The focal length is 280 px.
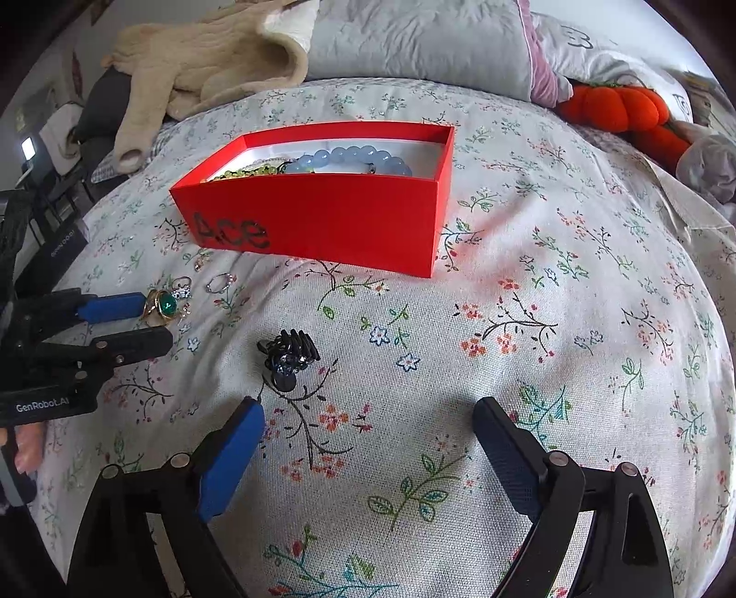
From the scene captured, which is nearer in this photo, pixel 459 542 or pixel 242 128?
pixel 459 542

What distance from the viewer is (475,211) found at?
0.18m

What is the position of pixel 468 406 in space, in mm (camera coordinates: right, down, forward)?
(42, 34, 110)

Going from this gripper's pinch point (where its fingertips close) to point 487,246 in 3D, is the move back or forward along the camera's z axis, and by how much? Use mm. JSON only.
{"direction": "forward", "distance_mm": 32}

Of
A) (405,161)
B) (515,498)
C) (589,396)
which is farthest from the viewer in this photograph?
(405,161)

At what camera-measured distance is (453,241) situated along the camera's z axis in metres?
0.17

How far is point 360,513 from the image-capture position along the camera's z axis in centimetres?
8.1

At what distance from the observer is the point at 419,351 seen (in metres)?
0.12

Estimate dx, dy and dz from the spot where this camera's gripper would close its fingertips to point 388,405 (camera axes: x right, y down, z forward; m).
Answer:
(0.007, -0.004, -0.019)

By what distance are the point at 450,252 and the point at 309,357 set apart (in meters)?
0.10

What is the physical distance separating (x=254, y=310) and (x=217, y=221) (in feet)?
0.24

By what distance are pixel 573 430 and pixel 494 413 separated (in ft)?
0.17

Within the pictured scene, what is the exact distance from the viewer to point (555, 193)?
19.5cm

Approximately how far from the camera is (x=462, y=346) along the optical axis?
12.4cm

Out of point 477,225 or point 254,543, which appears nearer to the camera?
point 254,543

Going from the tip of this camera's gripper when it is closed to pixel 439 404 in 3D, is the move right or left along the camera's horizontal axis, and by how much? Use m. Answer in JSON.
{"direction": "right", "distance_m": 0.028}

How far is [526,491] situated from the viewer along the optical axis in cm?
6.2

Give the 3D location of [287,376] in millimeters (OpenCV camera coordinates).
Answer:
(-34, 22, 114)

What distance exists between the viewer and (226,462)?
72 millimetres

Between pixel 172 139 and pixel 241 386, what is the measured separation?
704mm

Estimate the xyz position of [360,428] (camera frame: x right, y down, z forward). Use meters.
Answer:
(-0.003, 0.040, 0.104)

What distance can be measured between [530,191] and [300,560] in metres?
0.28

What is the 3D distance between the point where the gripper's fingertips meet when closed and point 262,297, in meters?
0.08

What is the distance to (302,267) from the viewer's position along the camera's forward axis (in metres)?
0.15

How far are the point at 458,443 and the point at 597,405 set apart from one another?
0.08 m

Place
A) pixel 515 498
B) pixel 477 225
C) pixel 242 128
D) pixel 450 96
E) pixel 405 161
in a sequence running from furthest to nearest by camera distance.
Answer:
pixel 242 128 → pixel 450 96 → pixel 477 225 → pixel 405 161 → pixel 515 498

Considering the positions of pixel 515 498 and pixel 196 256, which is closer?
pixel 515 498
